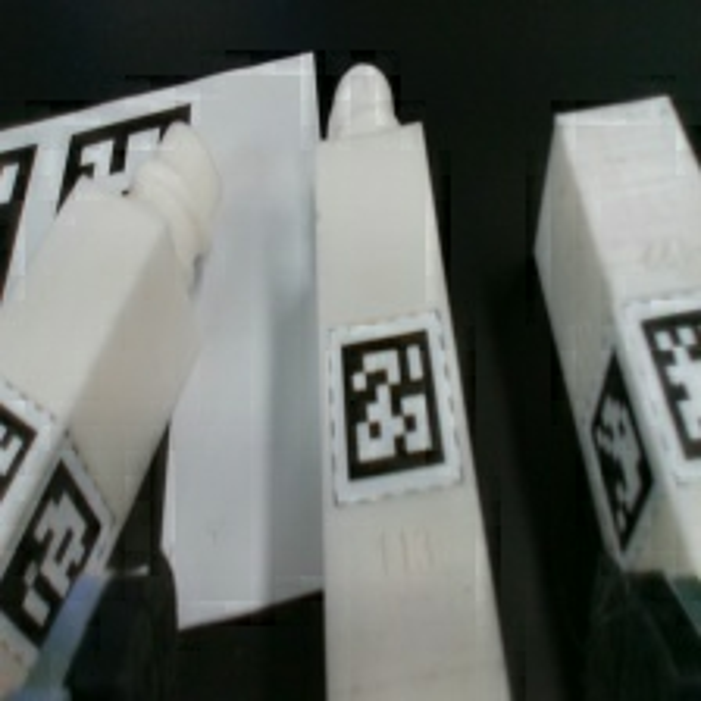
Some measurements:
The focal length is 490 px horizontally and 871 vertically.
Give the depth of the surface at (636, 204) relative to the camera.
12.0 cm
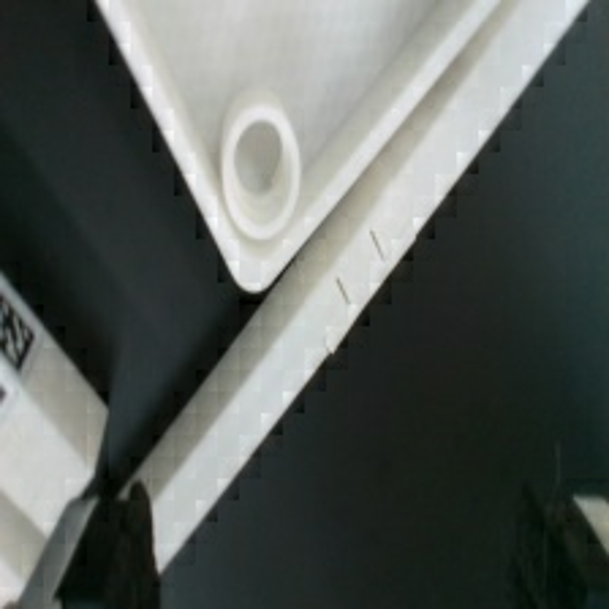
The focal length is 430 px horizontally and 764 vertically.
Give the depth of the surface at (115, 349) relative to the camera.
21.6 cm
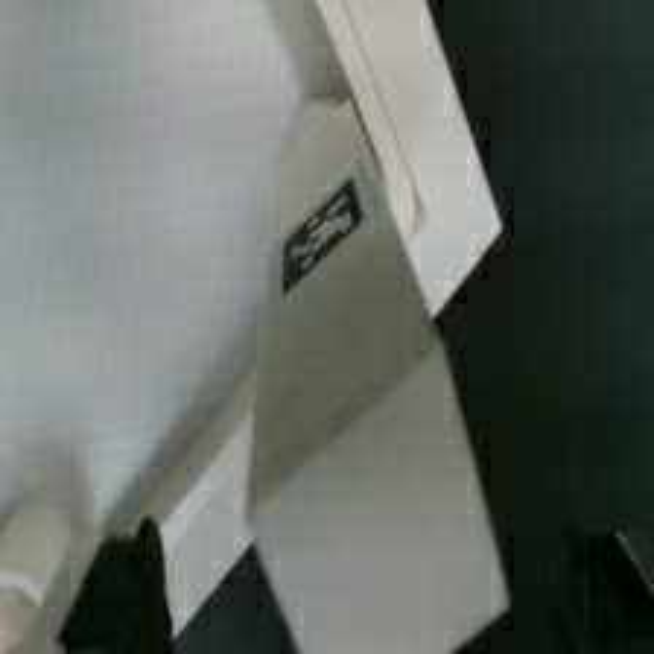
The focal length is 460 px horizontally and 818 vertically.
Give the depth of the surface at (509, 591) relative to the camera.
25.2 cm
